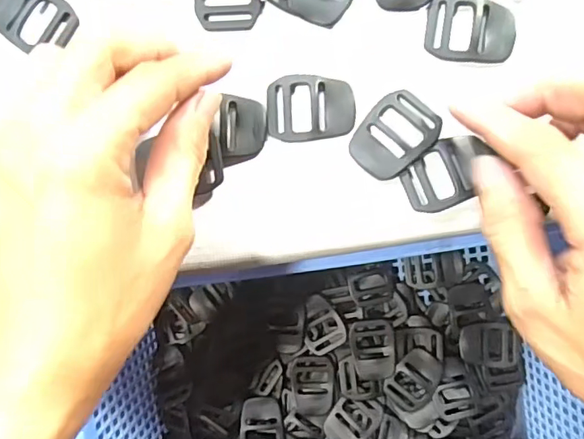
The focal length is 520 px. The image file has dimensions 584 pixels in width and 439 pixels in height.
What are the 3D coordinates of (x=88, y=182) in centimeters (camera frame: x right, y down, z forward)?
(-5.7, -1.0, 14.3)

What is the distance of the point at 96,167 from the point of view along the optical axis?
145 mm

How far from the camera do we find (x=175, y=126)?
183 mm

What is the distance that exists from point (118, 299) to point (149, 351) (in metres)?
0.226

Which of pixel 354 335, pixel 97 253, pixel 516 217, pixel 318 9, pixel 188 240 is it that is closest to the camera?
pixel 97 253

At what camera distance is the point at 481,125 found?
20.0 centimetres

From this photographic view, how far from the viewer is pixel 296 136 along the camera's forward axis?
0.228 metres

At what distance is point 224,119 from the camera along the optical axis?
225 mm

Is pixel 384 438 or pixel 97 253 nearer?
pixel 97 253

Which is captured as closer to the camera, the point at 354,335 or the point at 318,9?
the point at 318,9

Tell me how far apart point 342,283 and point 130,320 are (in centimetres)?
21.6

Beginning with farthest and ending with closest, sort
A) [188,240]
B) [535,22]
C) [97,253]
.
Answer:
[535,22], [188,240], [97,253]

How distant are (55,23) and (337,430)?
11.51 inches

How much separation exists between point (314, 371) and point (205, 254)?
17.0cm

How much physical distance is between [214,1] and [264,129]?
0.207 ft

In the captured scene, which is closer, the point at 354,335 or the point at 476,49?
the point at 476,49

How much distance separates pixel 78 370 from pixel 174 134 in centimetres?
8.3

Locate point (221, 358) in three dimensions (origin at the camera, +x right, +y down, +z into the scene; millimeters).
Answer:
(-48, 94, 356)

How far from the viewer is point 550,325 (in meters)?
0.188

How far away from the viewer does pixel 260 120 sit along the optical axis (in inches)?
8.94

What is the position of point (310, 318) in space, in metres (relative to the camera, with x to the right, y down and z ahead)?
(0.012, 0.067, 0.359)

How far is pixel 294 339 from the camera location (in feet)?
1.163

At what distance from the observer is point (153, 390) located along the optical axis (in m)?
0.364
